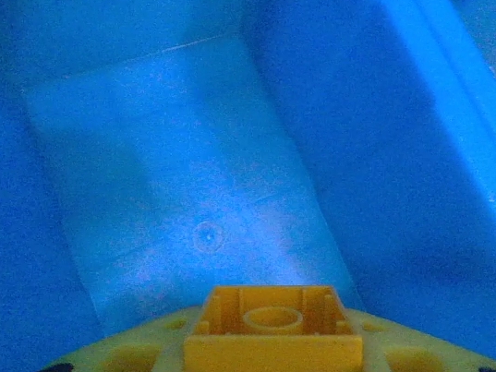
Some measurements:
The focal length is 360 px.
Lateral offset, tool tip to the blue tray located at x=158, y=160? It comes to 2.4 inches left.
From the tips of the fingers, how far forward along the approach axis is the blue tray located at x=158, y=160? Approximately 4.3 inches.
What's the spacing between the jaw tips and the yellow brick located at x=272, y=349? Around 1.2 inches, I'd say.
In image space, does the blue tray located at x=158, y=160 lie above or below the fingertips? The blue tray located at x=158, y=160 appears above the fingertips in the image.
